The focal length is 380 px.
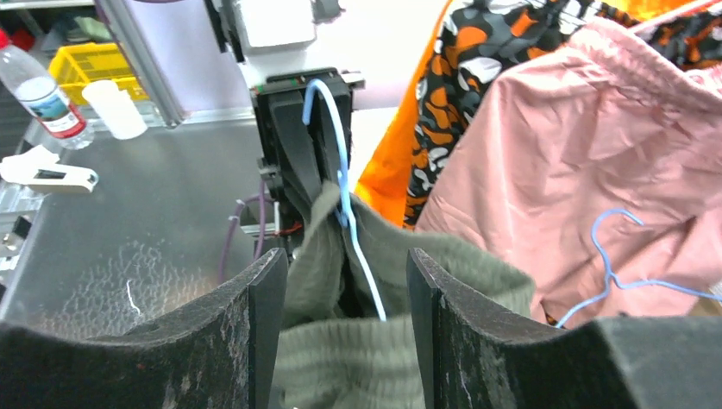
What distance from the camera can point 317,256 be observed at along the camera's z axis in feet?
0.779

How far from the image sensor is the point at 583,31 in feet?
0.973

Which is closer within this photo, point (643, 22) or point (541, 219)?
point (643, 22)

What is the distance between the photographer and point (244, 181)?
2.273ft

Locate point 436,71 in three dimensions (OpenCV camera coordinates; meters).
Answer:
(0.083, -0.146, 0.409)

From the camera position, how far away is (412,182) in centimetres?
54.9

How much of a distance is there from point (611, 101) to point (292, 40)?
283 mm

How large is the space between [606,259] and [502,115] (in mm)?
245

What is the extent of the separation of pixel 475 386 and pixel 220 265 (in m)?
0.593

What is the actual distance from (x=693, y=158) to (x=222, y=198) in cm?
66.0

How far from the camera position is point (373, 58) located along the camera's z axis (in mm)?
739

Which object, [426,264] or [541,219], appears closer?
[426,264]

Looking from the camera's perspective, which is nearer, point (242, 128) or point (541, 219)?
point (541, 219)

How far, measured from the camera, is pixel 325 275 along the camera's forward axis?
0.816ft

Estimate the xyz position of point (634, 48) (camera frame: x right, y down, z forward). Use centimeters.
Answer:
(21.1, -12.0, 28.6)

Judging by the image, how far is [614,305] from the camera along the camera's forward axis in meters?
0.445

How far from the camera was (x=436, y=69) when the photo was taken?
16.02 inches
